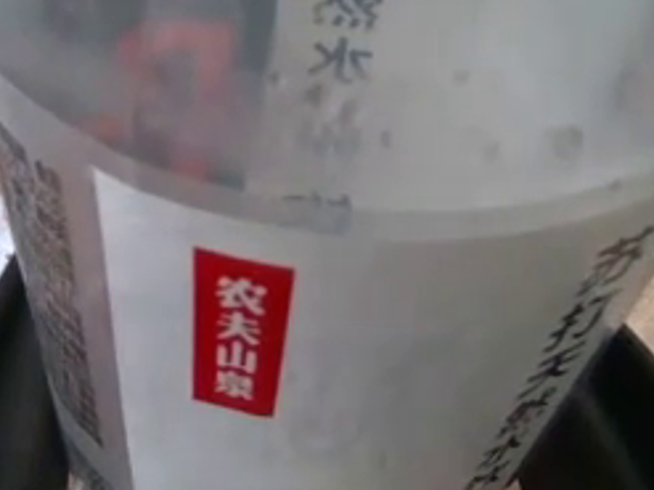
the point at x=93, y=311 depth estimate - 6.5 cm
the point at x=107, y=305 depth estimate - 6.4 cm
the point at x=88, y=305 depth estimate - 6.6 cm
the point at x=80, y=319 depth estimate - 6.8 cm
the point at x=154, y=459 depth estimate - 7.7 cm
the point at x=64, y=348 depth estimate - 7.4 cm
